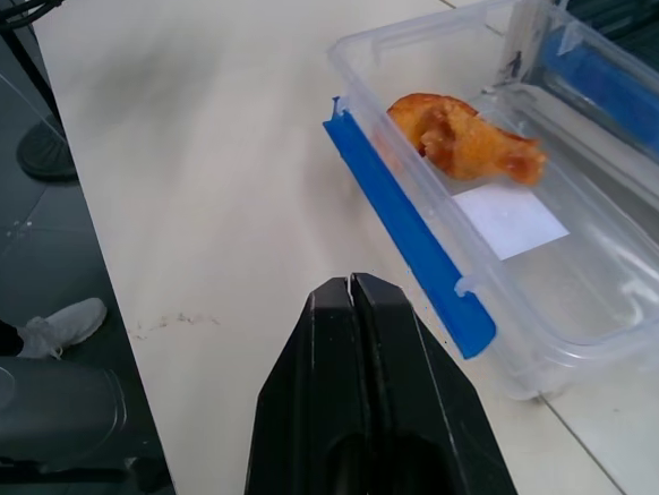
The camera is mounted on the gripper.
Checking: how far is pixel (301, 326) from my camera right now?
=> 2.9 inches.
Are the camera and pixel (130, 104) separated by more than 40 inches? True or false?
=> False.
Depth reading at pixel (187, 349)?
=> 9.4 inches.
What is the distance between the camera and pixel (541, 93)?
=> 11.6 inches.
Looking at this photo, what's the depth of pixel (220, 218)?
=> 11.6 inches.
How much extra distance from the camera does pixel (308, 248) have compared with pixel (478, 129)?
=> 1.5 inches.
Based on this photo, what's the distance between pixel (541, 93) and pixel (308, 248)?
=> 7.3 inches.
